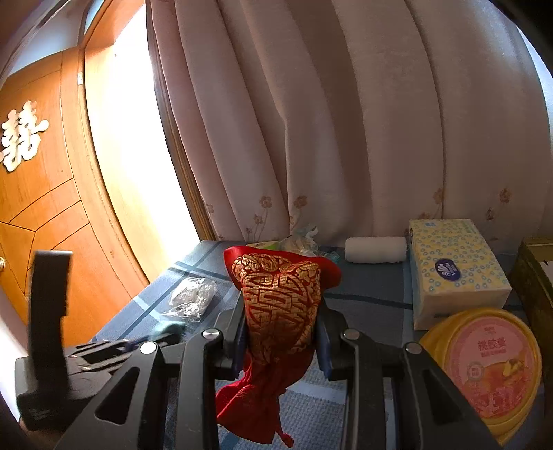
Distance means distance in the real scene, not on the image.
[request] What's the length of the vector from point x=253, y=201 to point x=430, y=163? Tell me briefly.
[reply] About 9.9in, straight-line.
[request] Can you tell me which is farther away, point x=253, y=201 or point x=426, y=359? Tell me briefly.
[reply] Looks like point x=253, y=201.
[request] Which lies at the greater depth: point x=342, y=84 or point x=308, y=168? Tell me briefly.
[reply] Point x=308, y=168.
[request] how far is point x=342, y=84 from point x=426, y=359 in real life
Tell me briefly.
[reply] My estimate is 9.8in.
